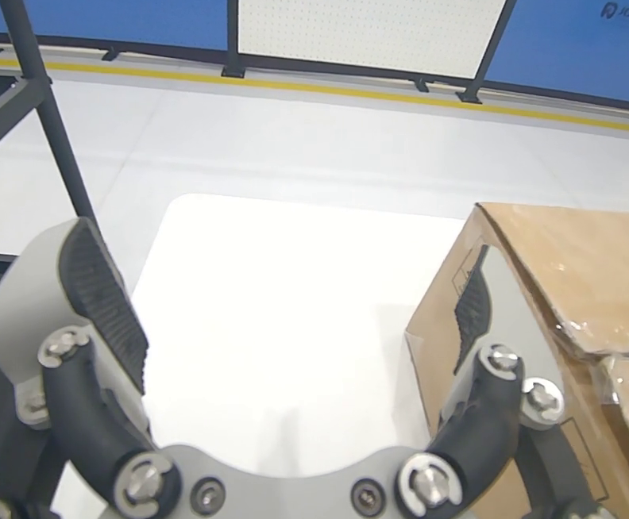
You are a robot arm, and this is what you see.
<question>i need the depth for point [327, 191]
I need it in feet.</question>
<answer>5.1</answer>
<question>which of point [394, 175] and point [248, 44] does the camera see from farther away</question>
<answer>point [248, 44]</answer>
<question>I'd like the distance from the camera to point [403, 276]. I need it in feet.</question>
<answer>1.4</answer>
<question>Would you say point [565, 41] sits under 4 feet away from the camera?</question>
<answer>No</answer>
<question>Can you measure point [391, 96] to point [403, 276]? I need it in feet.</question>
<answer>6.9</answer>
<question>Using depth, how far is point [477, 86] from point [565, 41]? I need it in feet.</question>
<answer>1.7</answer>
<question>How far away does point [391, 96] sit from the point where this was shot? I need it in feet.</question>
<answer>7.4</answer>
